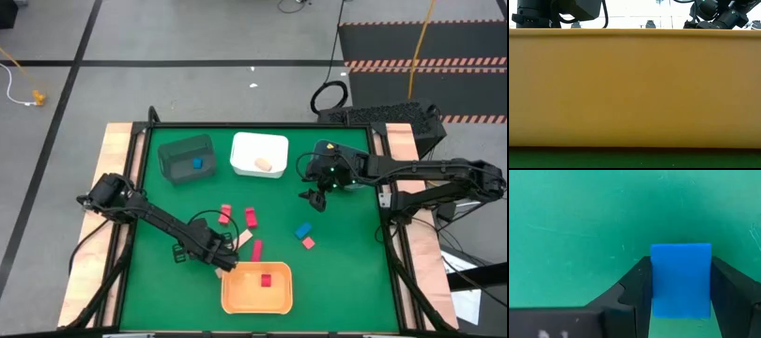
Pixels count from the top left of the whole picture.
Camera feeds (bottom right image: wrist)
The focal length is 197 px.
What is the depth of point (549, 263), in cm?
12.0
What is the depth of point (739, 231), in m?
0.108
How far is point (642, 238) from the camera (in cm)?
11.3
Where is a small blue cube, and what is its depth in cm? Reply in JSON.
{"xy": [680, 275], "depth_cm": 9.4}
